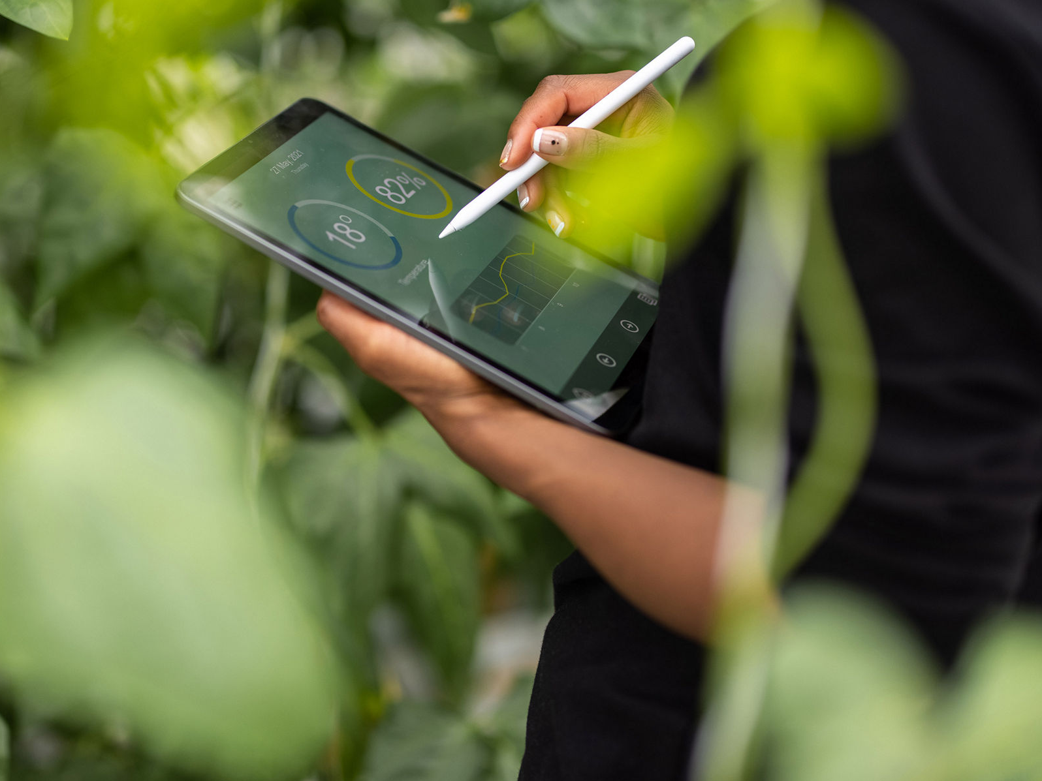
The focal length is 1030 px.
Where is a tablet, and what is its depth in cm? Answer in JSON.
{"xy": [424, 276], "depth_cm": 51.9}
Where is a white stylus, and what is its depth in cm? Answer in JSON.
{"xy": [580, 122], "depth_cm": 48.7}
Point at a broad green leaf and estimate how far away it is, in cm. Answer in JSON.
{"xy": [441, 592], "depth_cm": 61.7}
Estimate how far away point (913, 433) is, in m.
0.338
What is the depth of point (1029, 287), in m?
0.327
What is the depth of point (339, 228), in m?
0.520
